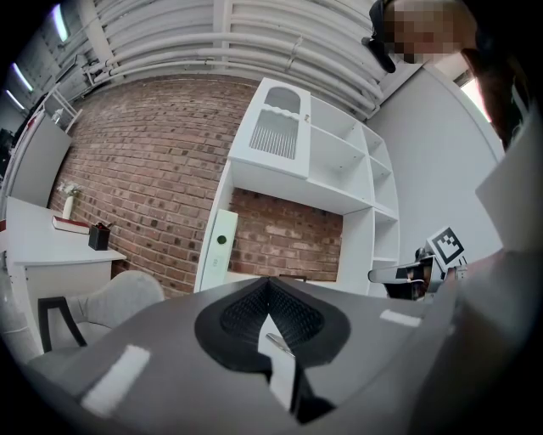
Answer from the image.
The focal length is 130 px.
Question: Kindly provide the distance between the surface at 263,290 and the surface at 265,282.
Answer: 0.007 meters

Question: Guess how far the surface at 302,277 is from the lens.
(A) 0.329 meters
(B) 2.179 meters
(C) 0.618 meters
(D) 1.161 meters
Answer: C

Question: Which is nearest the camera out of the surface at 365,189 and the surface at 265,282?
(A) the surface at 265,282
(B) the surface at 365,189
Answer: A

